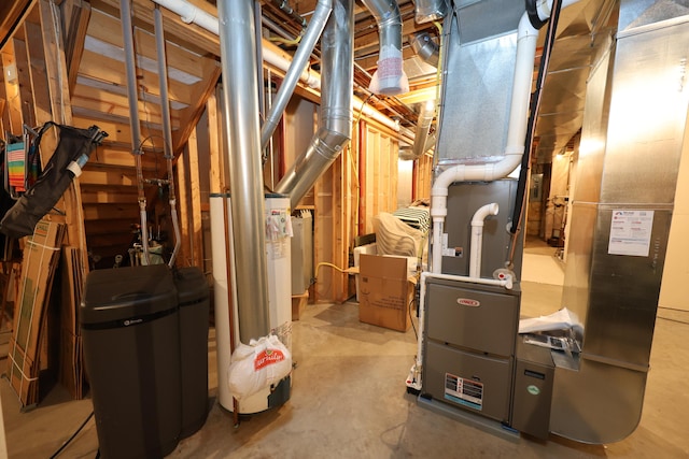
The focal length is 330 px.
Operator: Tell me how far into the scene the water heater at pixel (x=275, y=292) sits, measured from the camera. Measure in feet. Answer in a sentence.
Robot: The water heater at pixel (x=275, y=292) lies at roughly 6.8 feet from the camera.
Operator: Give the depth of the white plastic bag at pixel (x=257, y=366) relative to the camera. Measure in feet. Answer in a sentence.
Robot: The camera is separated from the white plastic bag at pixel (x=257, y=366) by 5.3 feet.
Operator: I'd like the distance from the camera to the spot at pixel (x=110, y=343). Measure in feet. Answer in a sentence.
Robot: Judging by eye, the spot at pixel (x=110, y=343) is 5.0 feet from the camera.
Operator: Could you tell me how far apart the white plastic bag at pixel (x=257, y=366) and the water heater at pixel (x=275, y=292) really are in feet? Answer in a sentence.
Robot: The straight-line distance between the white plastic bag at pixel (x=257, y=366) and the water heater at pixel (x=275, y=292) is 1.7 feet.
Operator: Judging from the image, how far is the spot at pixel (x=658, y=60) from the spot at pixel (x=238, y=172) in feet? Answer in a sentence.
Robot: The 3D distance between the spot at pixel (x=658, y=60) and the spot at pixel (x=238, y=172) comes to 6.6 feet.
Operator: What's the depth to the spot at pixel (x=645, y=153) in feet? Answer in a sentence.
Robot: From where the picture was taken, the spot at pixel (x=645, y=153) is about 5.1 feet away.
Operator: I'd like the distance from the camera to the spot at pixel (x=238, y=172). Measure in feet. Answer in a sentence.
Robot: Looking through the camera, the spot at pixel (x=238, y=172) is about 5.4 feet away.
Operator: what is distance of the spot at pixel (x=658, y=60) to the camera
Measure in feet. Answer in a sentence.
Robot: Along the camera's viewing axis, the spot at pixel (x=658, y=60) is 5.0 feet out.
